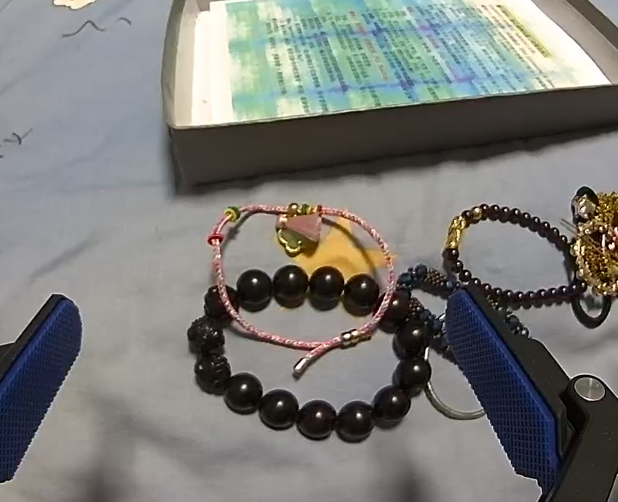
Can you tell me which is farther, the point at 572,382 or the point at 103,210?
the point at 103,210

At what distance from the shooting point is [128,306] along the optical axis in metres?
0.179

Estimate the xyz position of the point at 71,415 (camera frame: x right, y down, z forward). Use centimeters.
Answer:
(-9.2, 7.1, 15.8)

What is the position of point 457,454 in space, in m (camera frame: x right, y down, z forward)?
(0.060, 0.084, 0.165)

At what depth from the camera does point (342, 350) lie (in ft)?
0.600

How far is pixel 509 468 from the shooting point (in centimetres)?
16.1

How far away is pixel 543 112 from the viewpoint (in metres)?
0.210

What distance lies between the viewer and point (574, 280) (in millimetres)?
192

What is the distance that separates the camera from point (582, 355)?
0.181 metres

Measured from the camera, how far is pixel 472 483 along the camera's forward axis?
0.158 metres

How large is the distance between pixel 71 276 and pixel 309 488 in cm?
13.2

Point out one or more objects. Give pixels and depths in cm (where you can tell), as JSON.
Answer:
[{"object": "pink cord bracelet", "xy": [303, 265]}, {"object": "shallow grey box", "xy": [412, 131], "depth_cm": 20.5}, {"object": "large black bead bracelet", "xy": [308, 408]}, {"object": "small dark bead bracelet", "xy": [515, 257]}]

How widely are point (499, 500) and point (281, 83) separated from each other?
0.244 metres

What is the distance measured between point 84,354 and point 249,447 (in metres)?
0.075

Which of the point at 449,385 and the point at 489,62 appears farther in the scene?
the point at 489,62

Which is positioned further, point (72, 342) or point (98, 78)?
point (98, 78)

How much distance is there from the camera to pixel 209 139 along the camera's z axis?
18.9 cm

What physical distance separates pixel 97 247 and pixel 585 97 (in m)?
0.260
